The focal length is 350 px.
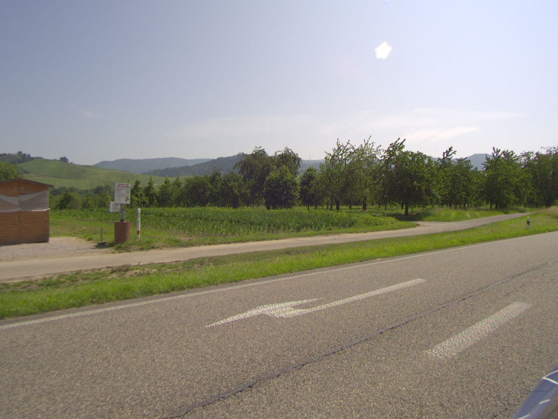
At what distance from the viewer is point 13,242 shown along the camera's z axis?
13.6 m

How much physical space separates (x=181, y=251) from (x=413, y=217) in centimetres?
2873

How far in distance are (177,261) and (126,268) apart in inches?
80.0

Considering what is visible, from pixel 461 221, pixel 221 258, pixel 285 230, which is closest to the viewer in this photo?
pixel 221 258

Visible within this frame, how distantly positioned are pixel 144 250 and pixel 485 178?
160 feet

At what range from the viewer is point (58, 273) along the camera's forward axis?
8.68 meters

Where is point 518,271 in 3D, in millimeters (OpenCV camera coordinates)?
(5490, 1358, 8140)

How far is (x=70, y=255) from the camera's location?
11900 millimetres

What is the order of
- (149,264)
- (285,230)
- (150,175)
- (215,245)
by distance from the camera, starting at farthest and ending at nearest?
(150,175)
(285,230)
(215,245)
(149,264)

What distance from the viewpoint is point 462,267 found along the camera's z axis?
27.7 feet

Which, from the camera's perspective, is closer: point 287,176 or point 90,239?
point 90,239

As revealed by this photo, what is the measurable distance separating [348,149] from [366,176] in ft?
13.9

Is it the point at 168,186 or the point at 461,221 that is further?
the point at 168,186

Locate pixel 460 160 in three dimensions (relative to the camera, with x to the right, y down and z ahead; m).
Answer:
(30.45, -7.96, 59.02)

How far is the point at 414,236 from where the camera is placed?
1859 centimetres

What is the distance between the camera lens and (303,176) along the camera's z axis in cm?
5630

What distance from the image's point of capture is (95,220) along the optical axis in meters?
26.1

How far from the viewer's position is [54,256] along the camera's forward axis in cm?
1159

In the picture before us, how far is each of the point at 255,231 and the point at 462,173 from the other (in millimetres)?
46024

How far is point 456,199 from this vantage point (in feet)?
202

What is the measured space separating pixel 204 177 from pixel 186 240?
157 feet

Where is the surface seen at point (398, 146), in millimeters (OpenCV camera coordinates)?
(13515, -6904, 39708)
